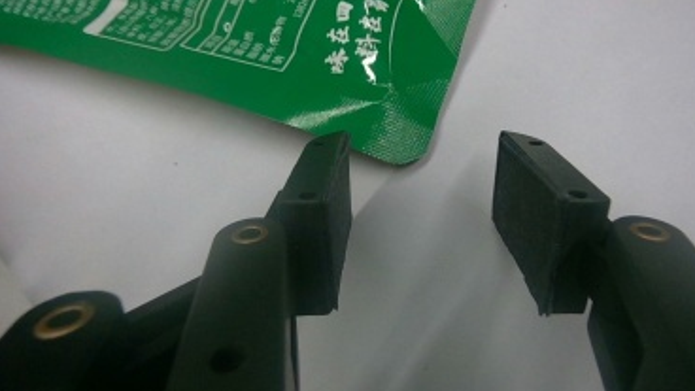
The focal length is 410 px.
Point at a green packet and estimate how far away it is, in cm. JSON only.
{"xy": [312, 36], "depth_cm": 13.0}
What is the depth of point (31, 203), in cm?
11.9
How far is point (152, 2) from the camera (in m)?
0.143
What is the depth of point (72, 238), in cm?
11.3
